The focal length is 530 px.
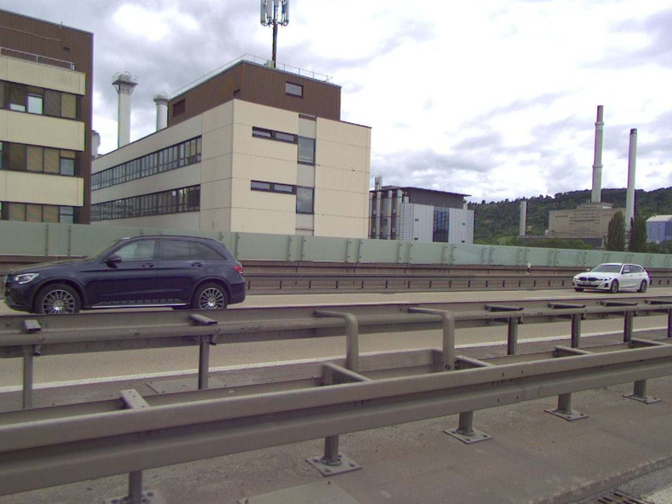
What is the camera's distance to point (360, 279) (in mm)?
22376

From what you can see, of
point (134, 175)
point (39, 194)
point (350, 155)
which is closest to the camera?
point (39, 194)

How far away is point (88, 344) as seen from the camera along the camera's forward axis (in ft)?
13.4

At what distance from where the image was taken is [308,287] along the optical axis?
19.5 meters

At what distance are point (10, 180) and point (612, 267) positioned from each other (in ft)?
128

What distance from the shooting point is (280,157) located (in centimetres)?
4309

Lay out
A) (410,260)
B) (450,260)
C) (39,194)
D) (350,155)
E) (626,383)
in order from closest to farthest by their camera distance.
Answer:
(626,383)
(410,260)
(450,260)
(39,194)
(350,155)

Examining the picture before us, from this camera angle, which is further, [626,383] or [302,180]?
[302,180]

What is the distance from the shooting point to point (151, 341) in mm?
4360

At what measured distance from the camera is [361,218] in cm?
4936

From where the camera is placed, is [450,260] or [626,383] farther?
[450,260]

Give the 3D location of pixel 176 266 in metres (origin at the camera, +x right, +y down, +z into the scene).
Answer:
(-3.15, 0.27, 10.14)

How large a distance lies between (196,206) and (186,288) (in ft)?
117

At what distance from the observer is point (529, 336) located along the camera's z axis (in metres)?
8.12

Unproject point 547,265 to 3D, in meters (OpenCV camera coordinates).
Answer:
(12.38, 0.81, 32.13)

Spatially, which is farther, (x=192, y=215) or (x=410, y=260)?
(x=192, y=215)

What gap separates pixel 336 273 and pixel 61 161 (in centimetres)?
3221

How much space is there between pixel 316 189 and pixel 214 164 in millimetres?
9062

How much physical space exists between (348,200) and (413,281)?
2389 centimetres

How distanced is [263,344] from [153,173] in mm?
48805

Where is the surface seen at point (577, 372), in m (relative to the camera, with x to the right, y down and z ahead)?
(2.01, 0.97, 4.57)

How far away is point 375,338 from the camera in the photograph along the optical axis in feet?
25.7

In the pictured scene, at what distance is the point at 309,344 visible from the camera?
7.11 m
